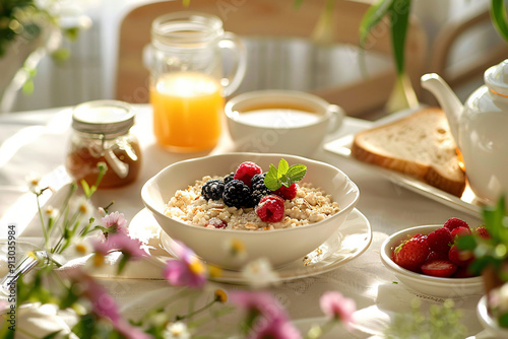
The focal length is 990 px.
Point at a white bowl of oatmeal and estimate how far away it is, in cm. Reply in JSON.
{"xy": [249, 236], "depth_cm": 68.6}
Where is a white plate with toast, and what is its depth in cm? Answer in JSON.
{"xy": [407, 180], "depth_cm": 85.8}
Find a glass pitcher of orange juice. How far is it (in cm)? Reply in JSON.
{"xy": [191, 78], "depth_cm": 97.4}
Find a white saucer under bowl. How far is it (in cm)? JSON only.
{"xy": [302, 267], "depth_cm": 72.5}
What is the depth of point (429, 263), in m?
0.70
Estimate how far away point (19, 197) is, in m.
0.85
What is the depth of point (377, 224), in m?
0.82
